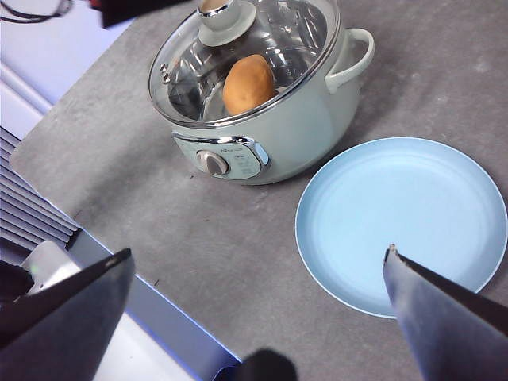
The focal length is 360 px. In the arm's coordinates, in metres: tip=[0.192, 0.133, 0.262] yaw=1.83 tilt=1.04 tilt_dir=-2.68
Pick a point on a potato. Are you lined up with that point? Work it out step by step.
Potato: at (246, 82)
Spot straight below the gripper: (347, 373)
Offset right in the picture ≈ -0.065 m
Offset up in the picture ≈ 0.302 m
Picture right, in the arm's axes = (cos(yaw), sin(yaw)) = (cos(1.83), sin(1.83)) = (-0.256, 0.967)
Picture up, in the arm's axes = (-sin(yaw), cos(yaw)) = (-0.967, -0.256)
Move = offset right × picture right + offset up × picture up = -0.065 × (-0.256, 0.967) + 0.302 × (-0.967, -0.256) = (-0.275, -0.140) m
New position = tip + move = (0.192, 0.133) + (-0.275, -0.140) = (-0.083, -0.007) m
Length of the move = √((-0.275)² + (-0.140)²) = 0.309 m
Lined up (within 0.02 m)? 0.309 ≥ 0.02, so no
